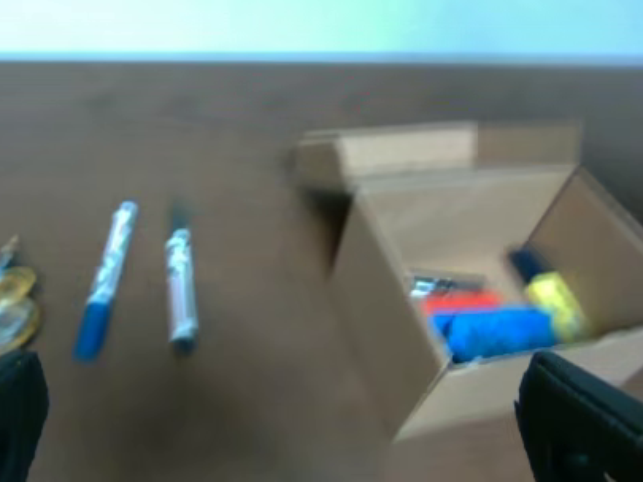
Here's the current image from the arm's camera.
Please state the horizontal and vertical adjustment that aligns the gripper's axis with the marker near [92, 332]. 0.127 m to the left, 0.165 m down.
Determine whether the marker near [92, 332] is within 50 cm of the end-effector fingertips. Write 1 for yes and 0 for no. 1
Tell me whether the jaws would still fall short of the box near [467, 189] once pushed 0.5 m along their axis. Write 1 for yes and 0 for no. 0
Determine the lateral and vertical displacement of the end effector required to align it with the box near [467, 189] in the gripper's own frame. 0.142 m to the right, 0.092 m down.
